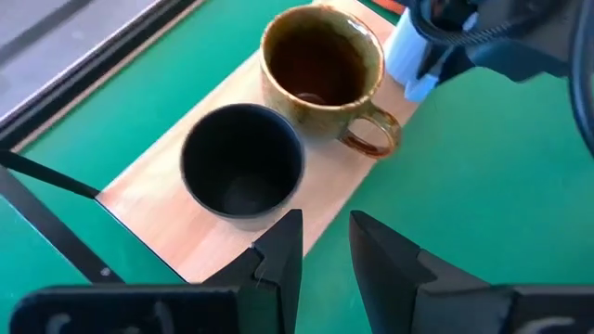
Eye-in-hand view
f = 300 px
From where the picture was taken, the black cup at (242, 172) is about 304 millimeters away.
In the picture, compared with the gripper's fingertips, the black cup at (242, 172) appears higher.
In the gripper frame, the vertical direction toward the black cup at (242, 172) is down.
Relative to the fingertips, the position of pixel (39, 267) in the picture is lower.
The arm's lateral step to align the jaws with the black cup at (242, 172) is 68 millimeters left.
